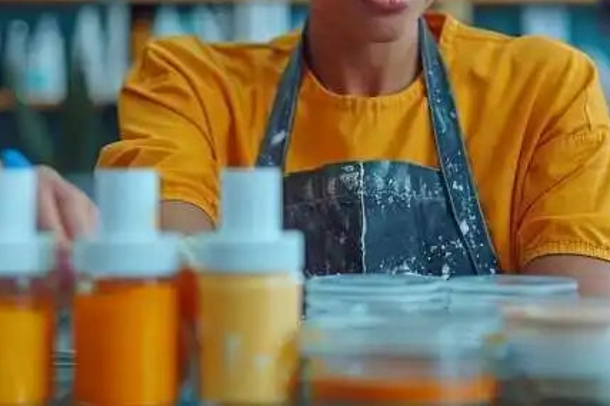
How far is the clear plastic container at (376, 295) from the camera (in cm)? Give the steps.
Endpoints: (304, 297), (448, 290)
Real size: about 10.1 cm
Size in pixels = sqrt((448 - 304)^2 + (297 - 290)^2) = 144 px
Focal length: about 1500 px
Distance from the camera = focal length * real size / size in pixels = 1500 * 10.1 / 144 = 105.2 cm
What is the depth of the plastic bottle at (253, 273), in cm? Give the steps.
Endpoints: (246, 168), (246, 405)
Real size: about 13.7 cm
Size in pixels = 405 - 168 = 237 px
Distance from the camera = focal length * real size / size in pixels = 1500 * 13.7 / 237 = 86.7 cm
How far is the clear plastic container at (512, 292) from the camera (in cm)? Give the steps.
Endpoints: (447, 294), (577, 294)
Real size: about 9.0 cm
Size in pixels = 577 - 447 = 130 px
Distance from the camera = focal length * real size / size in pixels = 1500 * 9.0 / 130 = 103.8 cm
